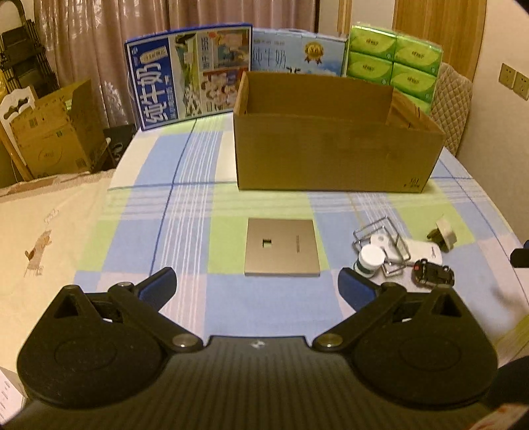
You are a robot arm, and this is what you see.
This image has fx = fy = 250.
In image terms, the vertical direction the beige plug adaptor must move to reach the open brown cardboard box at (331, 155) is up.
Which way the grey square plate at (283, 246) moves to reach the beige plug adaptor, left or right in the image: right.
Which way the small white bottle moves to reach the grey square plate at (283, 246), left or right in the image: left.
Going from the small white bottle at (370, 260) to the open brown cardboard box at (331, 155) in camera left/right, up/down and forward/back terms: 2.5 cm to the left, 13.4 cm up and 7.8 cm forward.
Toward the open brown cardboard box at (331, 155), the black toy car at (433, 275) needs a camera-frame move of 11.9 cm to the left, 15.9 cm up and 8.8 cm forward.
In camera directions, the beige plug adaptor at (445, 235) must be moved to the white remote at (420, 250) by 4.2 cm to the left, 1.9 cm down and 0.8 cm forward.
Sliding the grey square plate at (283, 246) over to the open brown cardboard box at (331, 155) would move it in the image in this vertical direction: up.
